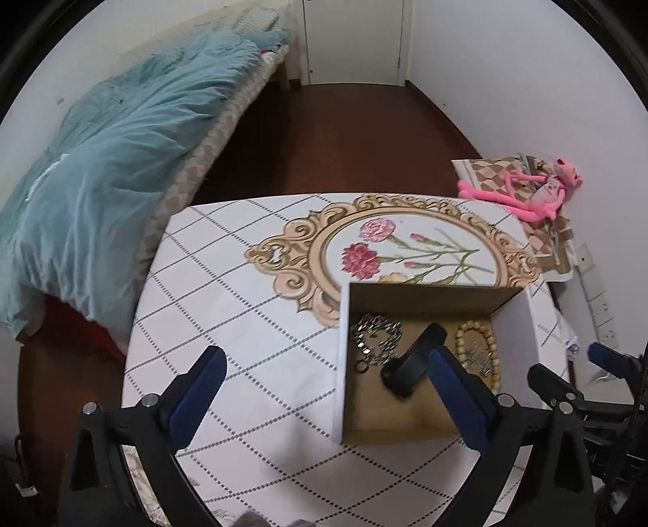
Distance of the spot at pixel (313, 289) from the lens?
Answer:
10.5 inches
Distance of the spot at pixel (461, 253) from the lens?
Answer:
11.2 inches
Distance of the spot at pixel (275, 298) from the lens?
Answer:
10.3 inches
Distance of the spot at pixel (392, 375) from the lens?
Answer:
7.1 inches
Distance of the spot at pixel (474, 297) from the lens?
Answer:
7.8 inches
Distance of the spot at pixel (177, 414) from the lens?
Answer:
2.5 inches
